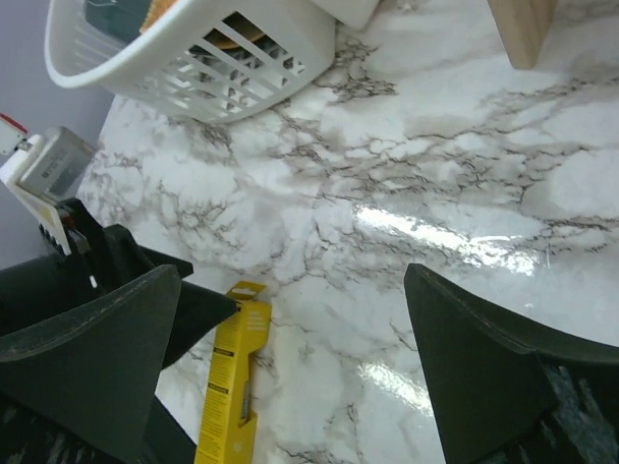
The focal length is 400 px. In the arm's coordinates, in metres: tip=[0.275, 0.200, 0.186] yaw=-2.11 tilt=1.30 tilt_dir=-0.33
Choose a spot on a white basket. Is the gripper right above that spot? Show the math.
White basket: pixel (218, 87)
Spot straight below the gripper: (443, 317)
Gap right in the picture ≈ -0.156 m
Gap up in the picture ≈ 0.219 m
Picture right, in the arm's axes = (cos(yaw), sin(yaw)) = (cos(-2.11), sin(-2.11)) = (-0.513, -0.858)
Picture up, in the arm's axes = (-sin(yaw), cos(yaw)) = (0.858, -0.513)
Move = gap right × picture right + gap up × picture up = -0.156 × (-0.513, -0.858) + 0.219 × (0.858, -0.513) = (0.268, 0.022) m
Target = tip + move = (0.275, 0.200) + (0.268, 0.022) = (0.543, 0.222) m
Distance to move = √(0.268² + 0.022²) = 0.269 m
Lined up (within 0.02 m)? 0.269 ≥ 0.02, so no
